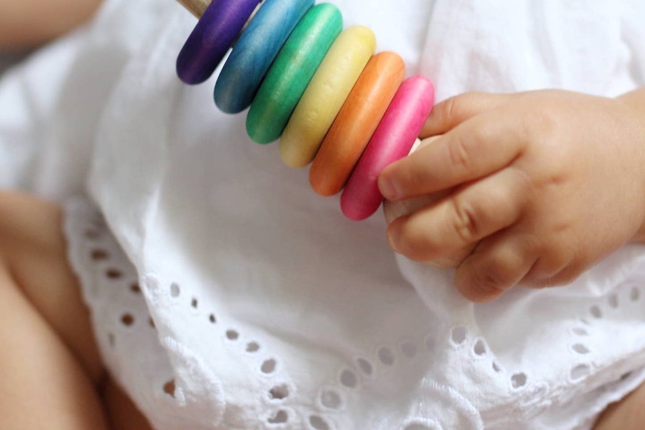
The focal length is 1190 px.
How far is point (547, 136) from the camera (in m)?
0.314
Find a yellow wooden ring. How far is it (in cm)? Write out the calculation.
Location: (325, 95)
Edges: (286, 164), (365, 27)
Size in pixels = √((365 - 286)² + (164 - 27)²) = 158 px
Real size ≈ 4.0 cm
Depth = focal length × real size / size in pixels = 1190 × 4.0 / 158 = 30.1 cm
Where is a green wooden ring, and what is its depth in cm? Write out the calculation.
Location: (293, 72)
Edges: (253, 139), (332, 4)
Size in pixels = √((332 - 253)² + (139 - 4)²) = 156 px
Real size ≈ 4.0 cm
Depth = focal length × real size / size in pixels = 1190 × 4.0 / 156 = 30.5 cm
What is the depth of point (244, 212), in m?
0.367
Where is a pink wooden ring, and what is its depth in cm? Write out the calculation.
Location: (387, 145)
Edges: (347, 216), (426, 79)
Size in pixels = √((426 - 347)² + (216 - 79)²) = 158 px
Real size ≈ 4.1 cm
Depth = focal length × real size / size in pixels = 1190 × 4.1 / 158 = 30.9 cm
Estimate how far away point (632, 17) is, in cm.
37.1
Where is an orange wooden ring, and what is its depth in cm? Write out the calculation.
Location: (356, 123)
Edges: (318, 193), (393, 53)
Size in pixels = √((393 - 318)² + (193 - 53)²) = 159 px
Real size ≈ 4.1 cm
Depth = focal length × real size / size in pixels = 1190 × 4.1 / 159 = 30.7 cm
